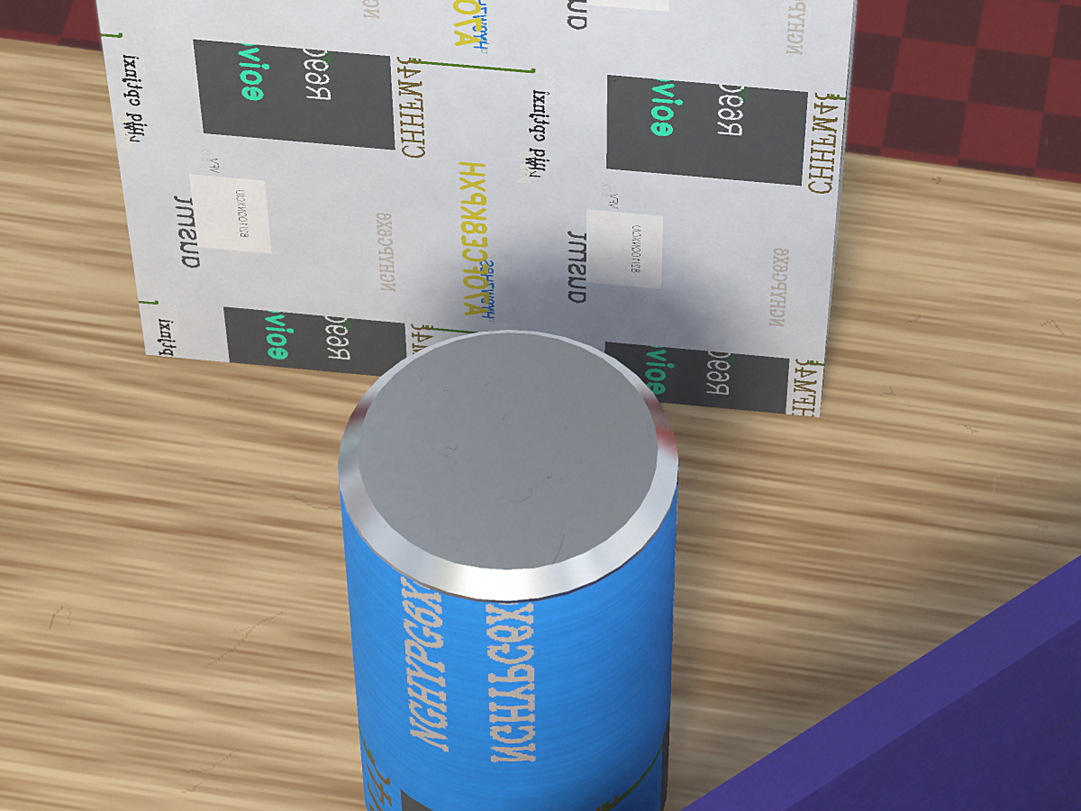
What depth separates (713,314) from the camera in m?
0.87

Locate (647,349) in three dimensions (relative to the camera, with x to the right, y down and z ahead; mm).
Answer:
(25, -13, 882)

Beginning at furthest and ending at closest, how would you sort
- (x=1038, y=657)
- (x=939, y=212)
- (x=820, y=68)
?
(x=939, y=212) > (x=820, y=68) > (x=1038, y=657)

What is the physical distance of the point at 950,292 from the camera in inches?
36.17

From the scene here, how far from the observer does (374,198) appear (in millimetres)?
853

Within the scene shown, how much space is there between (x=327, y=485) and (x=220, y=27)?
122 millimetres

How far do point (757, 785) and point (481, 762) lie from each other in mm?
88

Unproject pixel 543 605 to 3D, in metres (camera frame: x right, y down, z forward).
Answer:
(0.001, 0.038, 0.719)

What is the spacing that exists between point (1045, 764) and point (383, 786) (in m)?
0.14

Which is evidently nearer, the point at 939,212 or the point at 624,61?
the point at 624,61

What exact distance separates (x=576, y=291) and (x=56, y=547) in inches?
5.24

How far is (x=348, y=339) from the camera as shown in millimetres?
893

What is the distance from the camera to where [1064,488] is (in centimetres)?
88.2

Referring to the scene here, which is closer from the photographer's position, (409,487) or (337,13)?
(409,487)

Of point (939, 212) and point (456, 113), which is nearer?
point (456, 113)

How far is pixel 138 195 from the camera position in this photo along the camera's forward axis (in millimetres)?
862

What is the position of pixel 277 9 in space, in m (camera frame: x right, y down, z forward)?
(-0.056, -0.084, 0.808)

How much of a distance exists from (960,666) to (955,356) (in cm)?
21.0

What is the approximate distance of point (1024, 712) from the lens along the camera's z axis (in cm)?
72.5

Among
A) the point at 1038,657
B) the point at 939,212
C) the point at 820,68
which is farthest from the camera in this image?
the point at 939,212

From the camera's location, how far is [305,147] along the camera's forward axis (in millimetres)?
842

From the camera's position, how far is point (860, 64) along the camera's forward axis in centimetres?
200.5

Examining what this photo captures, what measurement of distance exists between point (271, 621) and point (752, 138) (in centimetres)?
15.6
